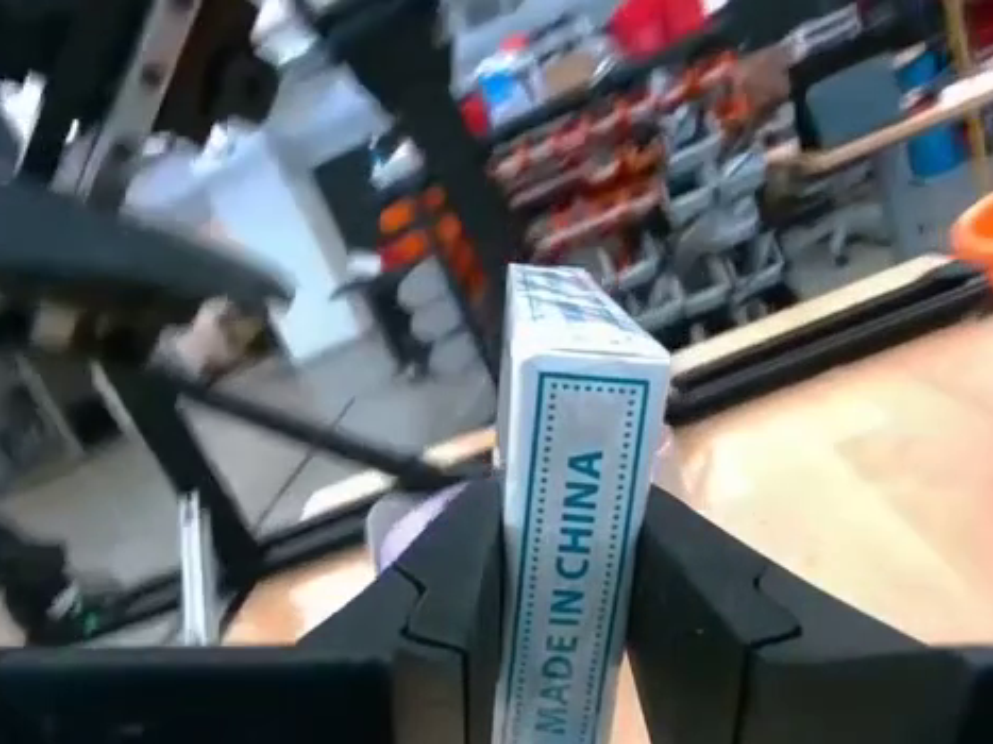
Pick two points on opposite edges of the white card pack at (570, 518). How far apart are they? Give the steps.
Actual size ≈ 1.7 cm
Edge pixels: (505, 514), (640, 524)
Size in the image = √((640 - 505)² + (524 - 514)²) = 135 px
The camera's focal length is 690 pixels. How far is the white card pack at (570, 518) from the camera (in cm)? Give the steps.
Depth = focal length × actual size / size in the image = 690 × 1.7 / 135 = 8.7 cm
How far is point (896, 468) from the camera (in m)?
0.42
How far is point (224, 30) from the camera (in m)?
0.19
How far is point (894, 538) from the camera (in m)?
0.36
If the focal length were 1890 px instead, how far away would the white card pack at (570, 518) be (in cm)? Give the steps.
Depth = focal length × actual size / size in the image = 1890 × 1.7 / 135 = 23.8 cm
